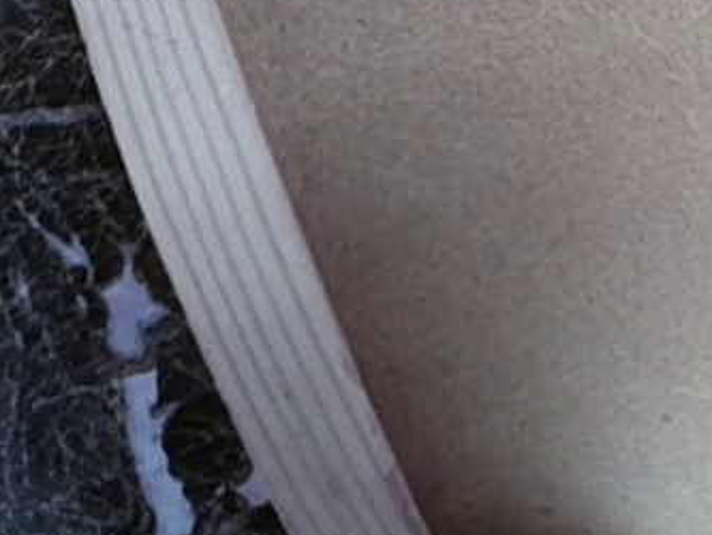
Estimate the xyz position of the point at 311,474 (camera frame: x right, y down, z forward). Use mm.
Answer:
(-6, 25, 87)

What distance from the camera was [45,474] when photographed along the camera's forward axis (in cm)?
9.3

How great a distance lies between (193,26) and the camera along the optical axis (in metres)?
0.083

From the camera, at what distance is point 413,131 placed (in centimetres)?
9.1

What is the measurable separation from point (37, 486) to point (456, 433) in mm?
58

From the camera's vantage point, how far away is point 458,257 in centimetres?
9.3

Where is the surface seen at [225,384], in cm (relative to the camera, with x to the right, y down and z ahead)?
(-1.6, 1.4, 8.5)

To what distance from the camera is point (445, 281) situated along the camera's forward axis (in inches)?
3.65

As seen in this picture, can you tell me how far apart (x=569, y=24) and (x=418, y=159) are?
2.8cm

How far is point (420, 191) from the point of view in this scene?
0.091m

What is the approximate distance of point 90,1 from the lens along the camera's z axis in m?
0.081

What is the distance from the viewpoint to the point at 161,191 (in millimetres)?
83

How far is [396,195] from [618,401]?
0.139 ft

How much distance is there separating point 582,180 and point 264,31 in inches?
1.80

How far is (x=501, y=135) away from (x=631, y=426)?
0.147 feet

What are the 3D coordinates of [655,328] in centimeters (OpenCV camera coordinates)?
(4.2, 0.9, 9.6)

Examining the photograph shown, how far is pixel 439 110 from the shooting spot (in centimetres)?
9.1
